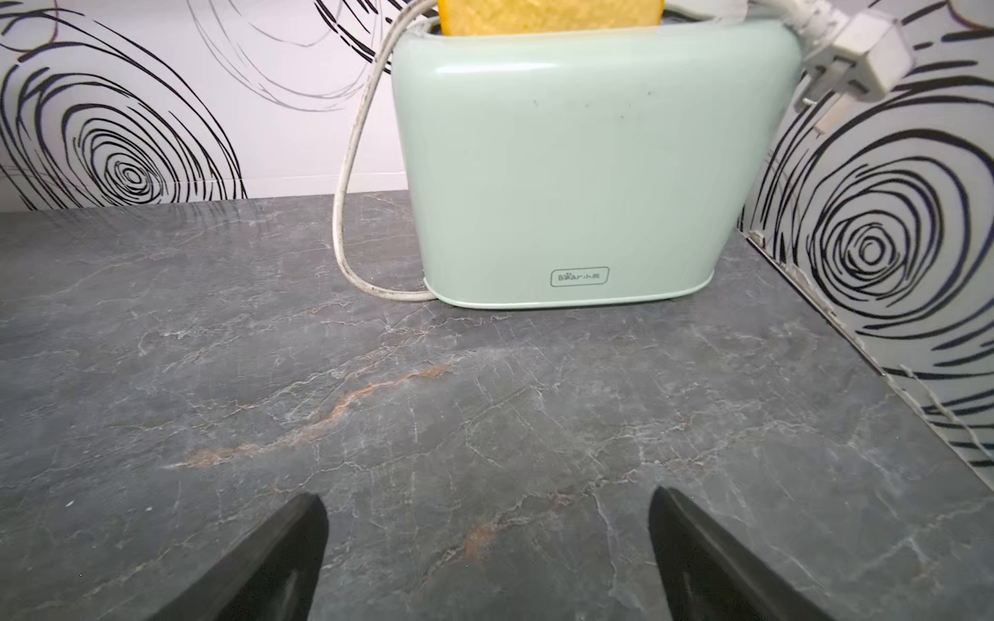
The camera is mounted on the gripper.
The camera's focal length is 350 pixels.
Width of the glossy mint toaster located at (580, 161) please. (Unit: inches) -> 8.1
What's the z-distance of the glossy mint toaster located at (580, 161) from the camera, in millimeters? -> 182
